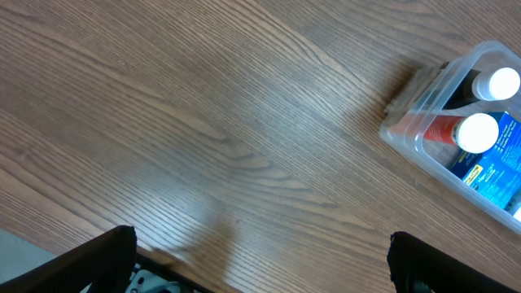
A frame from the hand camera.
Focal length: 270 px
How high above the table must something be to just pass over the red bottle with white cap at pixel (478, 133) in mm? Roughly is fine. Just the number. 142
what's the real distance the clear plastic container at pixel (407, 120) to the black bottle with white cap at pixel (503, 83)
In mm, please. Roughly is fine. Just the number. 85
